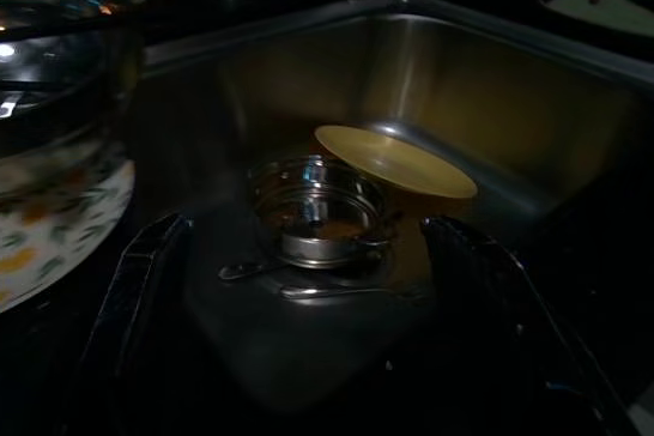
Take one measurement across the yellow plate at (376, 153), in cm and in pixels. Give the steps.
Physical size: about 20.9 cm
Edge pixels: (317, 130), (475, 193)
Size in the image = sqrt((475 - 317)^2 + (193 - 130)^2) = 170 px
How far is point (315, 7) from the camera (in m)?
0.61
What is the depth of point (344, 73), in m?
0.65
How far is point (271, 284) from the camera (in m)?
0.52
